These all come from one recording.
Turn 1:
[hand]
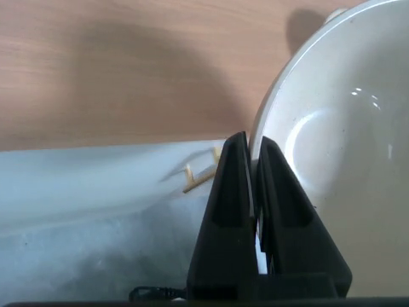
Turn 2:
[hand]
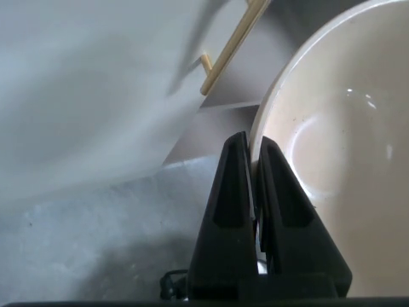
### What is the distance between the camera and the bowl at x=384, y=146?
It's 155 millimetres away.

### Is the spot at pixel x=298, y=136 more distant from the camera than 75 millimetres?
Yes

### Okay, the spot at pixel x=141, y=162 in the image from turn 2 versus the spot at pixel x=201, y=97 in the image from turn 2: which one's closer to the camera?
The spot at pixel x=201, y=97 in the image from turn 2 is closer to the camera.

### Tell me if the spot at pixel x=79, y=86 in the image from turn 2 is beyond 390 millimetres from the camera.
No

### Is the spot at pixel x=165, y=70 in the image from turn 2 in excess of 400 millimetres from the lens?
No

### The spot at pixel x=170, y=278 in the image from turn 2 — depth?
About 575 millimetres from the camera.

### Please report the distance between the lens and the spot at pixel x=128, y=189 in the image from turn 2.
I'd say 799 millimetres.

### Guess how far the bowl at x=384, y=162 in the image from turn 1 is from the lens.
It's roughly 155 millimetres from the lens.

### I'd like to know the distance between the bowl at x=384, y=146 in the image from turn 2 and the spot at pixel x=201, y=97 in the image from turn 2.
roughly 266 millimetres

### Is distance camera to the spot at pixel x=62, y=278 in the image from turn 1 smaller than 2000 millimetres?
Yes

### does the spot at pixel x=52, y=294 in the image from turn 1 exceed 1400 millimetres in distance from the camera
No

